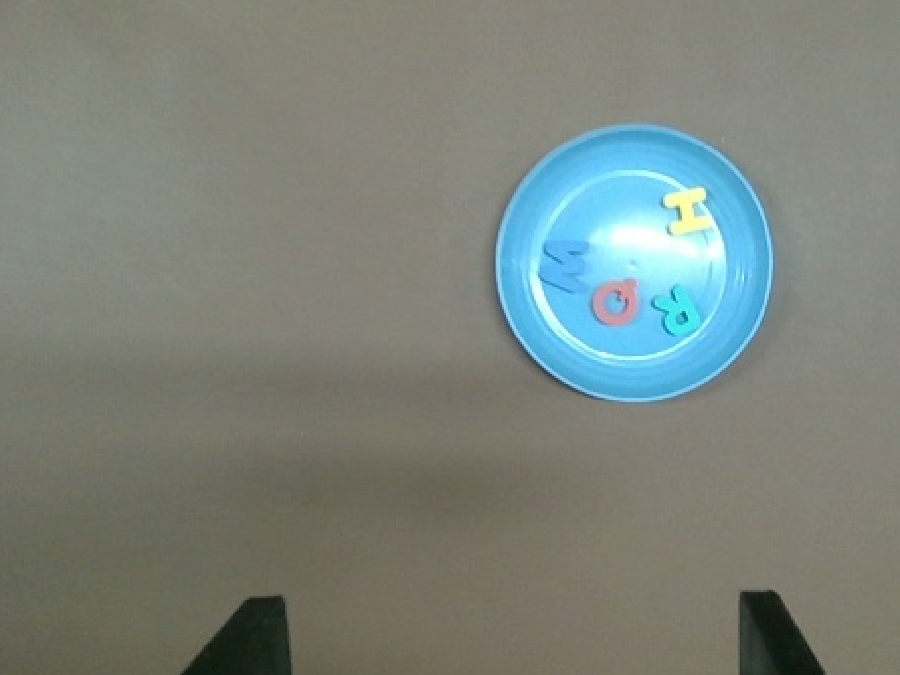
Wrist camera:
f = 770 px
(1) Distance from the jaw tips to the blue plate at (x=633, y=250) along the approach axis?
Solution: 41 centimetres
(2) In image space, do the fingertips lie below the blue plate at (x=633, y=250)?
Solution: yes
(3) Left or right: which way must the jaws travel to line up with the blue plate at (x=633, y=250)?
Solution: right
